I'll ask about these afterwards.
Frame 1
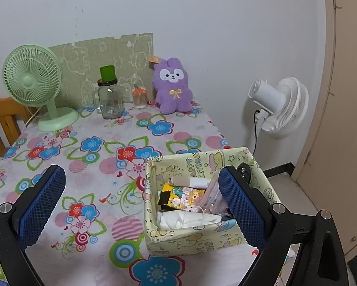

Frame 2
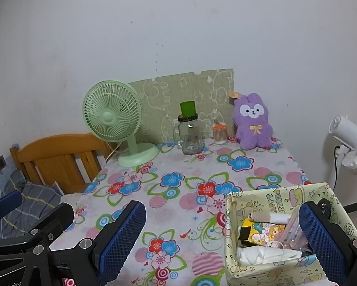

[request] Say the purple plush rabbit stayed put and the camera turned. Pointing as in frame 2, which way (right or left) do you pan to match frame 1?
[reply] right
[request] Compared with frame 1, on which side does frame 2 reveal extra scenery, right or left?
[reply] left
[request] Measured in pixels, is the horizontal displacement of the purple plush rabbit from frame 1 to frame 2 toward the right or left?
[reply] right
